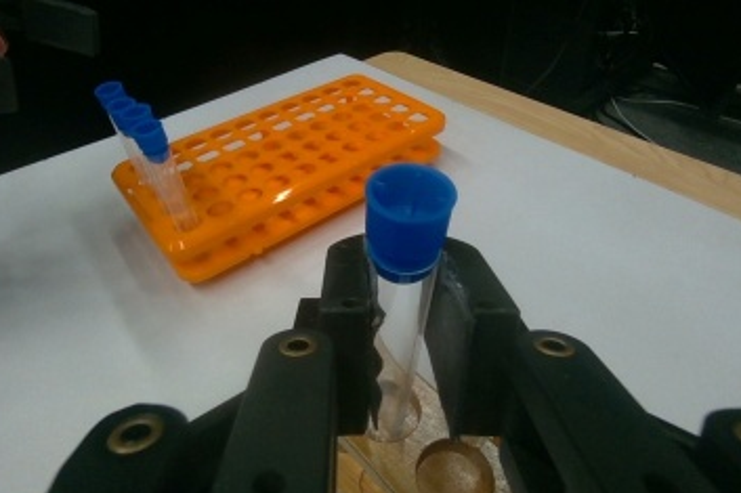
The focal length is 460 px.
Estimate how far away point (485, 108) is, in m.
0.513
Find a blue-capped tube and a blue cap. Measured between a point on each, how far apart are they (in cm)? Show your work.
Blue-capped tube: pixel (158, 162), depth ≈ 25.0 cm
Blue cap: pixel (412, 191), depth ≈ 7.1 cm
Offset across the image ≈ 12.3 cm
Depth offset = 25.0 − 7.1 = 17.9 cm
Distance = √(offset across the image² + depth offset²) = √(12.3² + 17.9²) = 21.7 cm
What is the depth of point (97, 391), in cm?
26.0
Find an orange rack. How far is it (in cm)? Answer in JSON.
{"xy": [276, 168], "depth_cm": 33.0}
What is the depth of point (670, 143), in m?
1.543
